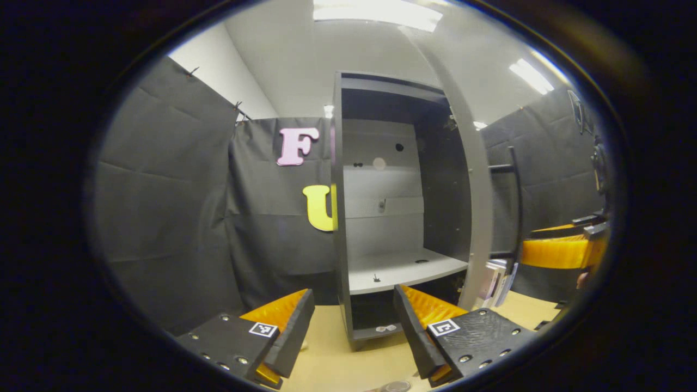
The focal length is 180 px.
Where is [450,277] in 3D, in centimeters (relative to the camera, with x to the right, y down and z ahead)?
(36.4, 31.7, 48.0)

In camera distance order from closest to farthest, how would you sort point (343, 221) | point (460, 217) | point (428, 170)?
point (343, 221), point (460, 217), point (428, 170)

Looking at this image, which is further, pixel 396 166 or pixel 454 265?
pixel 396 166

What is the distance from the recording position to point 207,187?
74.9cm

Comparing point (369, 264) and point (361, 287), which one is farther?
point (369, 264)

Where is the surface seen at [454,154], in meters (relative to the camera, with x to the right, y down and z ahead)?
(0.369, -0.172, 0.505)

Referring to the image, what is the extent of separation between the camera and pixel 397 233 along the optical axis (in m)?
0.738

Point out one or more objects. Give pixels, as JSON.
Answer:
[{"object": "table", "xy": [326, 359]}, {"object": "door", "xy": [479, 217]}, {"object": "cabinet", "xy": [338, 217]}]

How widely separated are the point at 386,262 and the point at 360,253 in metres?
0.150

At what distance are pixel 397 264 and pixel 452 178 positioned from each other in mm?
394

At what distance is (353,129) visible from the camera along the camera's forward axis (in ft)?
2.383

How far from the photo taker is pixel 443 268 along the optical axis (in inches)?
17.29

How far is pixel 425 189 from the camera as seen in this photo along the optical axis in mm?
723

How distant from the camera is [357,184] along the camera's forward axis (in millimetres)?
724

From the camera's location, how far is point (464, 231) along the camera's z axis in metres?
0.471

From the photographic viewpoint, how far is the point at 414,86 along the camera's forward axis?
0.471 metres

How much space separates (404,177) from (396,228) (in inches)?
10.30

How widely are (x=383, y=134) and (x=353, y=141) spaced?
0.151 meters
